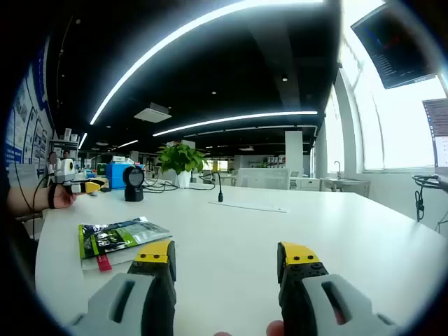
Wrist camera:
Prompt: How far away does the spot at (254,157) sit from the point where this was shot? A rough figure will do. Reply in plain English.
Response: Looks like 5.2 m.

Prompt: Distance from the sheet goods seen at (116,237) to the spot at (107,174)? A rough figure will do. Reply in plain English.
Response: 0.7 m or so.

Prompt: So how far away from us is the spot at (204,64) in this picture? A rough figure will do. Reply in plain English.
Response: Looks like 2.1 m.

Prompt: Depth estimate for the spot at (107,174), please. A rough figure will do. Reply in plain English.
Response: It's roughly 0.6 m from the lens.

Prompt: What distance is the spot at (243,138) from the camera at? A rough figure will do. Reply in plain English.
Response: The depth is 5.3 m.

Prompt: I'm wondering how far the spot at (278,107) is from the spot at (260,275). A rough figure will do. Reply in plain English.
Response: I'd say 4.1 m.

